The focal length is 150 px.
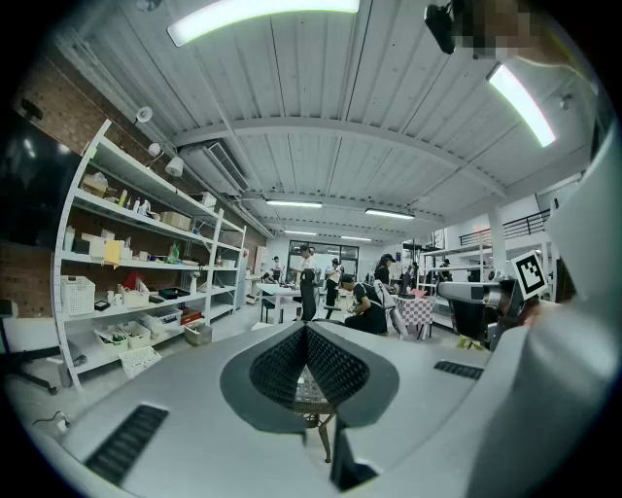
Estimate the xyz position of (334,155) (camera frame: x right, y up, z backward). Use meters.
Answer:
(0.410, 1.422, -1.953)

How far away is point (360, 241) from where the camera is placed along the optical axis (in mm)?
5450

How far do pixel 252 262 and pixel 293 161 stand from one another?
409.0 centimetres

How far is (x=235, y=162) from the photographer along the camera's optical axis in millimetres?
2217

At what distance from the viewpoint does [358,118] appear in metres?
1.290

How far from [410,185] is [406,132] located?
1288 millimetres

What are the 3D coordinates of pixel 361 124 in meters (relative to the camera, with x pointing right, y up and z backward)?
(0.626, 1.471, -1.340)

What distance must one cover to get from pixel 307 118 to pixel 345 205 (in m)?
2.099

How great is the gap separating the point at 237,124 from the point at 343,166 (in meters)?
1.686

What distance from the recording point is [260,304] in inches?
103.68

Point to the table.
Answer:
[327,442]

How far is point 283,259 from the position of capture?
5.534 m

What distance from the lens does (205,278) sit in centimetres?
269.5

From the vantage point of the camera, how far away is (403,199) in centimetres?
288.1

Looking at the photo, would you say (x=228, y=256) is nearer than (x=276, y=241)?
Yes

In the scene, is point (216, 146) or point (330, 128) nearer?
point (330, 128)

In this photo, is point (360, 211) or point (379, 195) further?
point (360, 211)

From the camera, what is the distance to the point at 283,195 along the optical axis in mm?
3294
